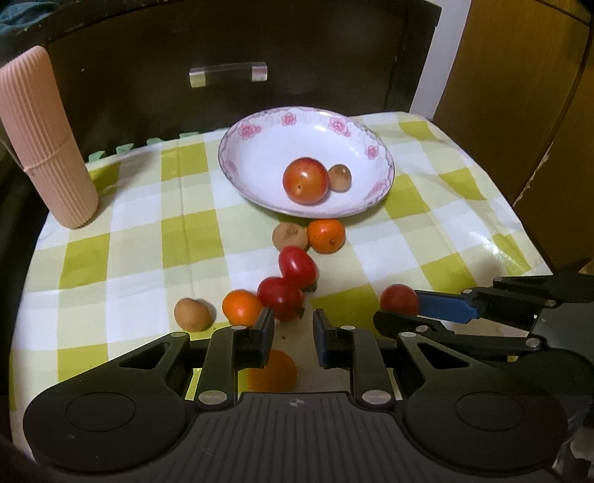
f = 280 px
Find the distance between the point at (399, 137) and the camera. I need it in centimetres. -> 35.1
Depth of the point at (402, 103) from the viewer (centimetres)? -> 36.9
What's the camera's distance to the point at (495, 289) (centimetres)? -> 14.4
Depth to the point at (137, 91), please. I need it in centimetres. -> 25.8
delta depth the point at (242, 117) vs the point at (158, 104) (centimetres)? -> 5.4
